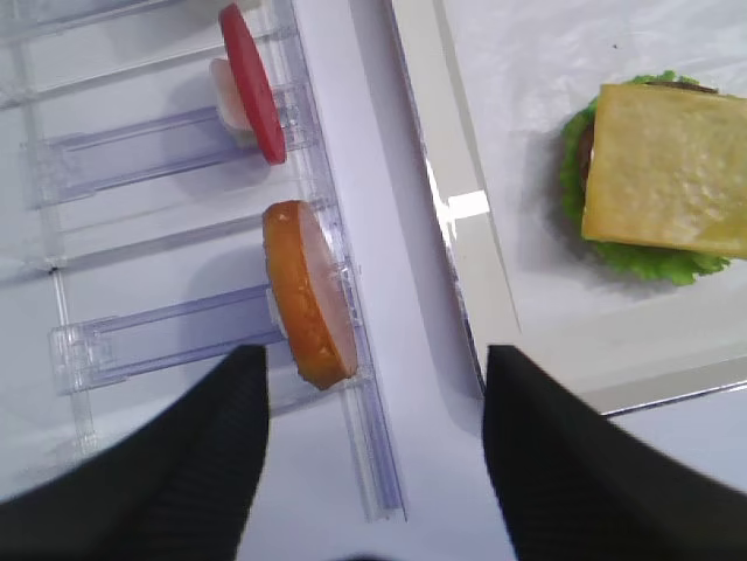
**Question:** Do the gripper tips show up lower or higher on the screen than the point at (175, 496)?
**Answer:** higher

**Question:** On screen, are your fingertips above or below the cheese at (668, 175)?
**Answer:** below

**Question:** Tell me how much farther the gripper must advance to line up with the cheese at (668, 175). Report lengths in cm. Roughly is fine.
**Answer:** roughly 18 cm

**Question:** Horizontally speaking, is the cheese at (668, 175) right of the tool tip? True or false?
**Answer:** true

